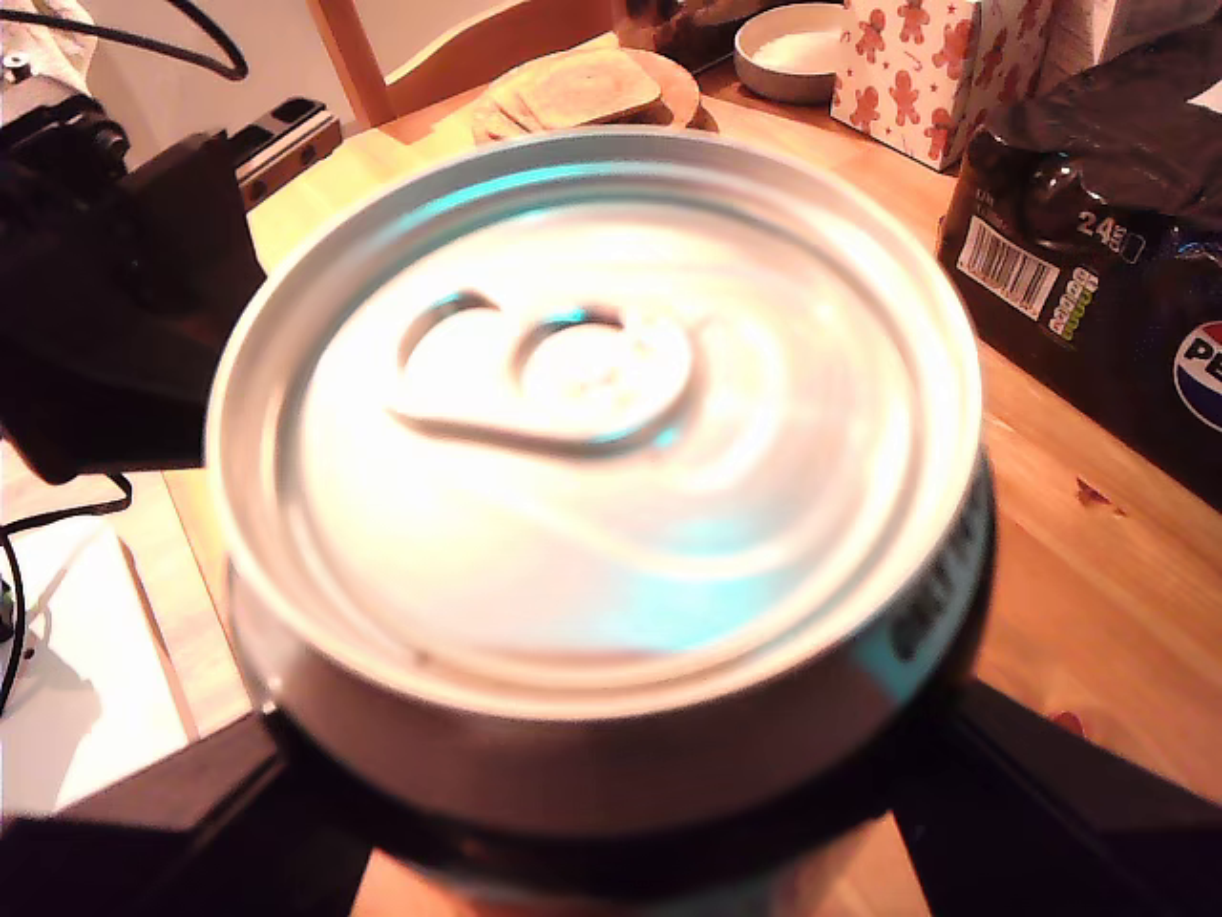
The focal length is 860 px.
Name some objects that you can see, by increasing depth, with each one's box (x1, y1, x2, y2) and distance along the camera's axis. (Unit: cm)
- black Pepsi multipack: [939, 15, 1222, 510]; 43.9 cm
- gingerbread patterned box: [831, 0, 1056, 170]; 60.7 cm
- bread slice: [516, 50, 661, 130]; 66.6 cm
- round wooden board: [470, 50, 701, 143]; 66.9 cm
- white bowl: [735, 4, 848, 103]; 73.9 cm
- wooden chair: [309, 0, 613, 126]; 79.5 cm

